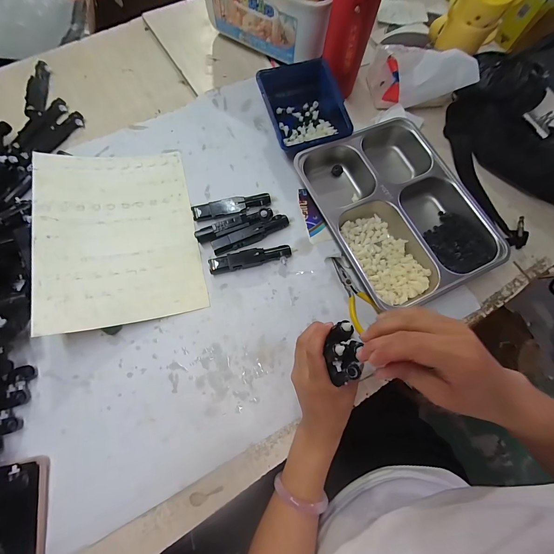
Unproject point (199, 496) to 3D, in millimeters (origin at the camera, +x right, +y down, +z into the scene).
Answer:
(-92, 262, 340)

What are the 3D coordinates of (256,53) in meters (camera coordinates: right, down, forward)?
(-0.038, -0.422, 0.537)

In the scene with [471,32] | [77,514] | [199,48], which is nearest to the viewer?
[77,514]

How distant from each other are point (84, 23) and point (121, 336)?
63.9 centimetres

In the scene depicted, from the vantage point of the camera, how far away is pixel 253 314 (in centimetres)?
40.7

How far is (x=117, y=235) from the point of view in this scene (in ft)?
1.37

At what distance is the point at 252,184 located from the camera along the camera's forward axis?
1.511ft

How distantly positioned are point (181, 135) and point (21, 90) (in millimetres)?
287

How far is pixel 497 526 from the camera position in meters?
0.20

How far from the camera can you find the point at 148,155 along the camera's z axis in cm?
47.8

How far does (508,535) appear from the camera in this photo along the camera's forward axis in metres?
0.19

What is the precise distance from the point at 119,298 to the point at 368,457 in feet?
1.74

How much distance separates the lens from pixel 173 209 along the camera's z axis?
45.0 cm

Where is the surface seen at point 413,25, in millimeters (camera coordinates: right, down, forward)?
(276, -508, 575)

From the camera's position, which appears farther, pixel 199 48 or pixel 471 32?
pixel 199 48

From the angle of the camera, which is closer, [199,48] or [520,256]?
[520,256]

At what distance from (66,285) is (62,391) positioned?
0.14 m

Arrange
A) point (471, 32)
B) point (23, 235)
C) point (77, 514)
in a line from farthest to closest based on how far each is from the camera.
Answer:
point (471, 32) > point (23, 235) > point (77, 514)

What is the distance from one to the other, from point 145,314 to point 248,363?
15.6cm

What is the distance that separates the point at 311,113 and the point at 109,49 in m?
0.41

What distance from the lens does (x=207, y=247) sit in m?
0.43

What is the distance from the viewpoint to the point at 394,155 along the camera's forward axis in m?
0.48

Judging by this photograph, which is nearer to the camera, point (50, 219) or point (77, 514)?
point (77, 514)
